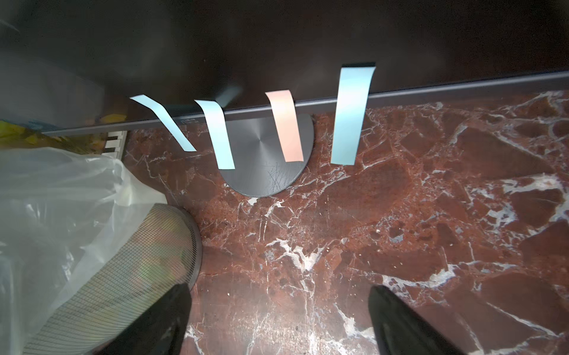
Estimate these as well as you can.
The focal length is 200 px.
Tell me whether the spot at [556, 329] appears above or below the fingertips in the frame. below
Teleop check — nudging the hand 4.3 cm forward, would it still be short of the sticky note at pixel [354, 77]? yes
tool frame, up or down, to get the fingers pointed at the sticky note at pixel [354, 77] up
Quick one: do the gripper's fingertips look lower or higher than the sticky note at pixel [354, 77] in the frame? lower
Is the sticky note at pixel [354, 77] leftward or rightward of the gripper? right
